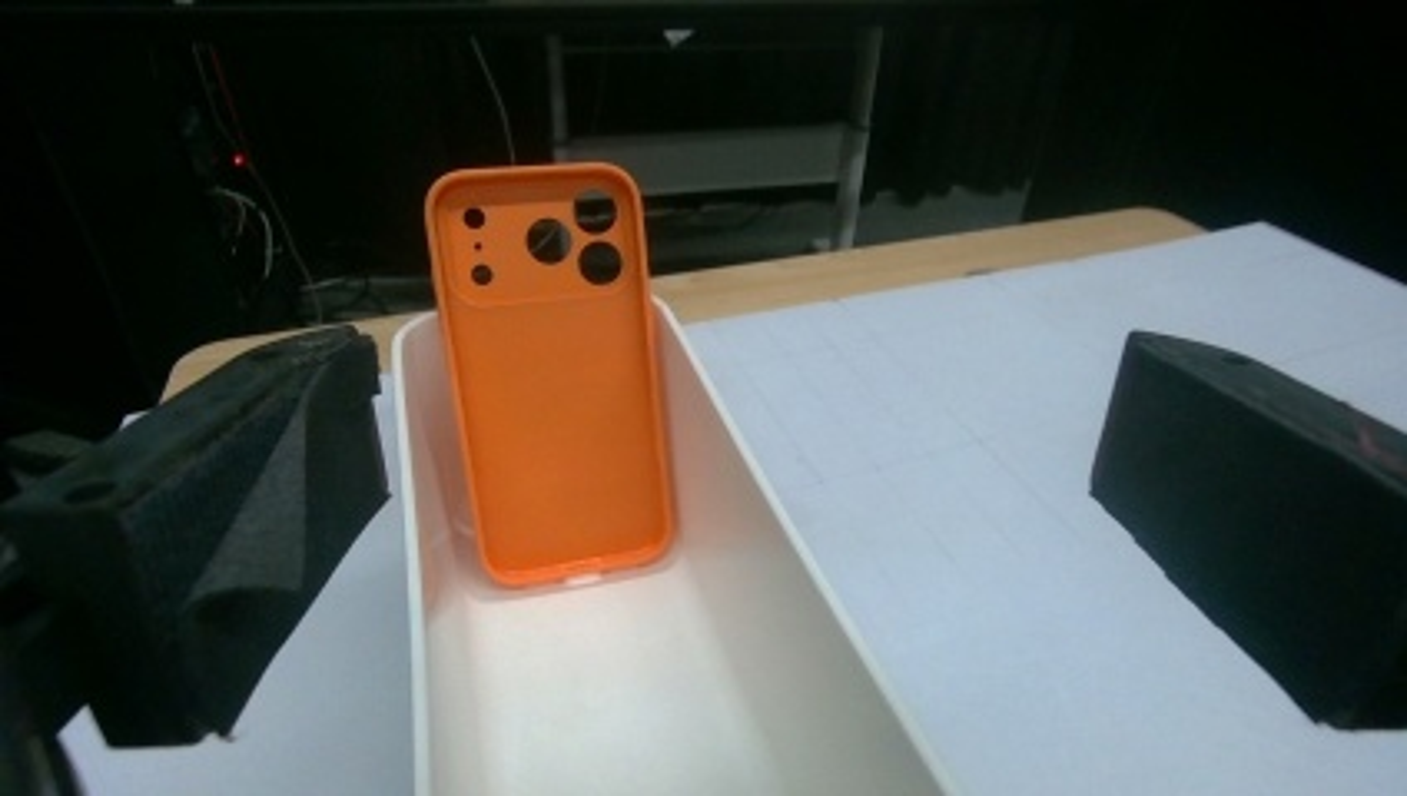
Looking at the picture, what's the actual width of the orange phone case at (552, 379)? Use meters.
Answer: approximately 0.076 m
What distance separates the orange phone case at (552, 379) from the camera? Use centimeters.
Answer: approximately 27.4 cm
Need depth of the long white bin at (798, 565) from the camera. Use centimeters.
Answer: approximately 18.3 cm
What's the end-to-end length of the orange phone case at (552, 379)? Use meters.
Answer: approximately 0.158 m
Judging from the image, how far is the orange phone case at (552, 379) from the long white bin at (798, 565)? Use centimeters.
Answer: approximately 13.2 cm
